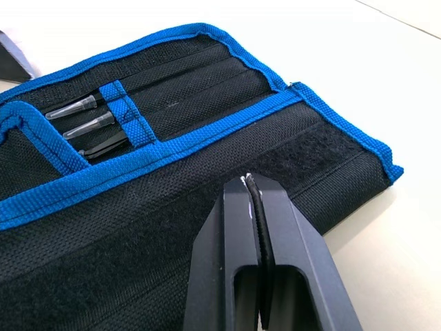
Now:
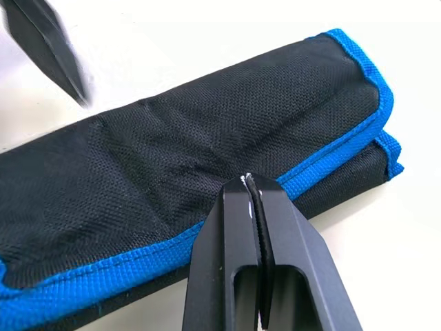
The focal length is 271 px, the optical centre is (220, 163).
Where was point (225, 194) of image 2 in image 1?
on the gripper
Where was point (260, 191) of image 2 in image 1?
on the gripper
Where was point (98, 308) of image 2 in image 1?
on the gripper
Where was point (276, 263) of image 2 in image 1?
on the gripper
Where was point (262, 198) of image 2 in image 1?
on the gripper
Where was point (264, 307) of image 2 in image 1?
on the gripper
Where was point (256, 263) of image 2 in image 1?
on the gripper
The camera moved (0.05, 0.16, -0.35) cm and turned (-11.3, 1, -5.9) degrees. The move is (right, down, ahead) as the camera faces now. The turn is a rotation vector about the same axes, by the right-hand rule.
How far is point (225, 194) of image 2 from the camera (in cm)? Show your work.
In image 1: it moves with the camera, so can't triangulate
Estimated depth ≈ 7.9 cm
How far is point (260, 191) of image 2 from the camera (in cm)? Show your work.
In image 1: it moves with the camera, so can't triangulate
Estimated depth ≈ 7.7 cm
